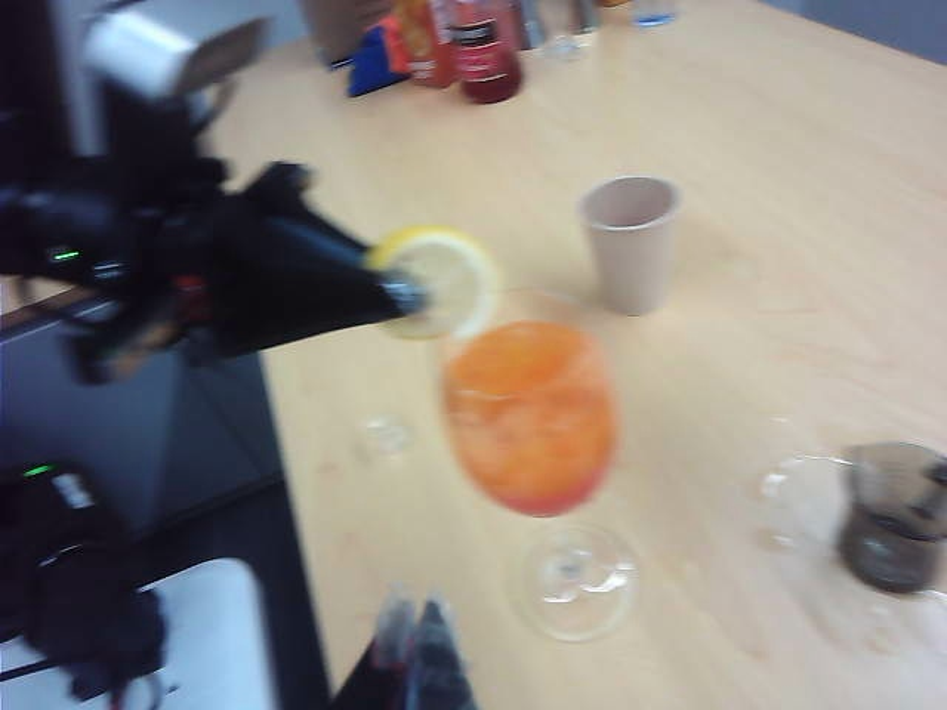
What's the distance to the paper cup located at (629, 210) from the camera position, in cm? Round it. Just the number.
55
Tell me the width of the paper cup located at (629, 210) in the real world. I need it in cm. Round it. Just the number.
6
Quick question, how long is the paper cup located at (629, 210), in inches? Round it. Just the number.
4
